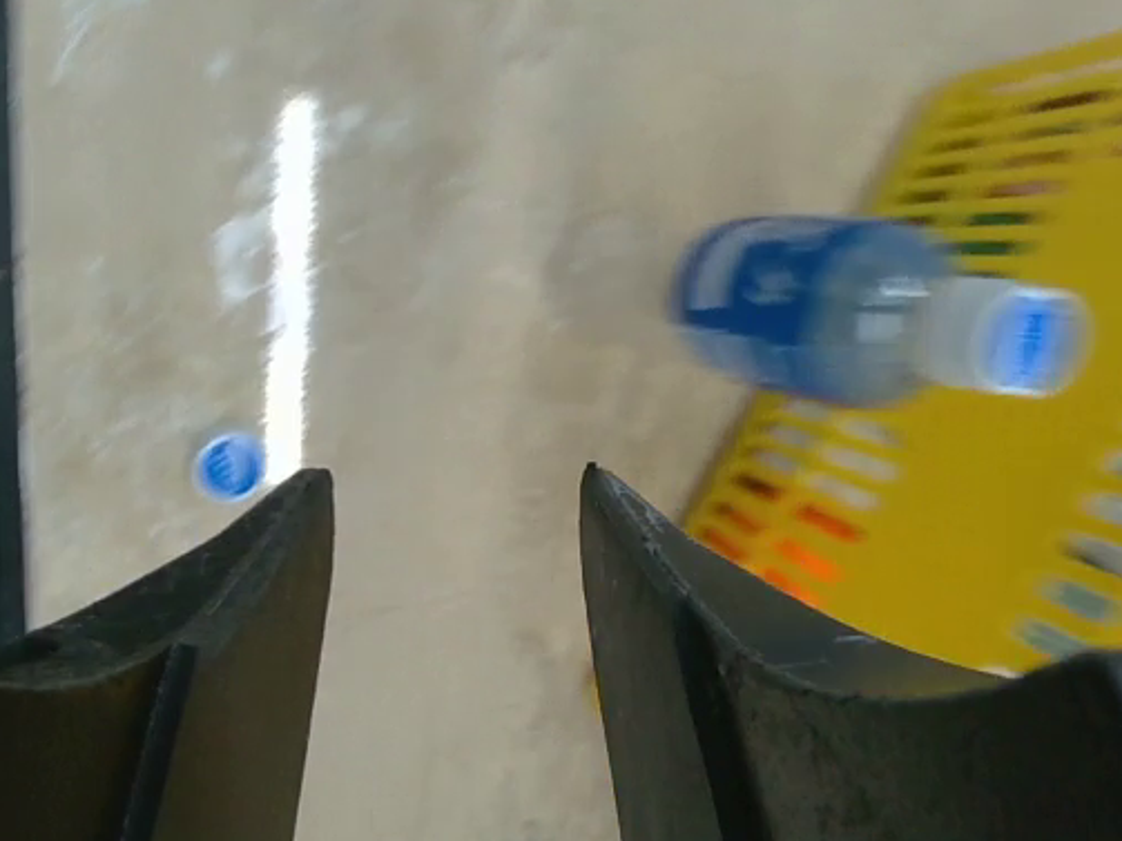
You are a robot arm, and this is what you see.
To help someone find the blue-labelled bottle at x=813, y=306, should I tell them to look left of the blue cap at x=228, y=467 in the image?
no
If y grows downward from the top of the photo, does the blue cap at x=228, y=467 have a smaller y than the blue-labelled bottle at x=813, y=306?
no
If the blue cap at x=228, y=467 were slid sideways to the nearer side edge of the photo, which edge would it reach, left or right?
left
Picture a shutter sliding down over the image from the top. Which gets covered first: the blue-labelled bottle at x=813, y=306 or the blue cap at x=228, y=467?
the blue-labelled bottle
